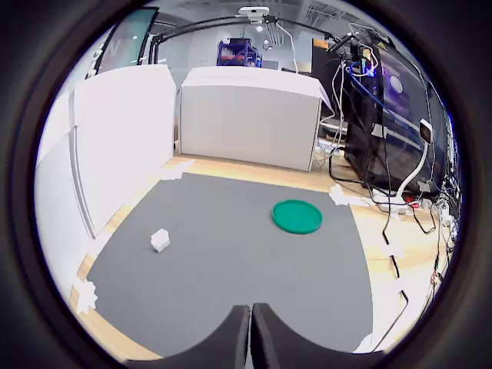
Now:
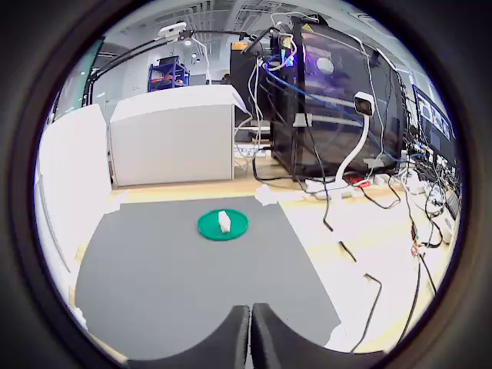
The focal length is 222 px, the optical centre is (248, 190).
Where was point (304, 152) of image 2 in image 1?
[376, 162]
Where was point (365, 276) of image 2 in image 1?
[400, 292]
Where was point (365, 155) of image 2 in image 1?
[418, 178]
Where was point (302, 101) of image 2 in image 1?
[380, 113]
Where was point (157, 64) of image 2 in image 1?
[227, 42]
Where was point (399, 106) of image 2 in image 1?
[444, 139]
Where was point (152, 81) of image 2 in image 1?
[222, 58]
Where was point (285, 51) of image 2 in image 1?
[365, 61]
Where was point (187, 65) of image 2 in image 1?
[259, 50]
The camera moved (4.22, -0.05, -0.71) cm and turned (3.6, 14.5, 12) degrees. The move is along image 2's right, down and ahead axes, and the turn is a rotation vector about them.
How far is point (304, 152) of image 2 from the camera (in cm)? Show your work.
Match in image 1: (376, 162)
Lens distortion: too large to triangulate
Depth ≈ 50.7 cm
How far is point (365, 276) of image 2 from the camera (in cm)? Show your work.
Match in image 1: (400, 292)
Lens distortion: too large to triangulate
Depth ≈ 23.6 cm
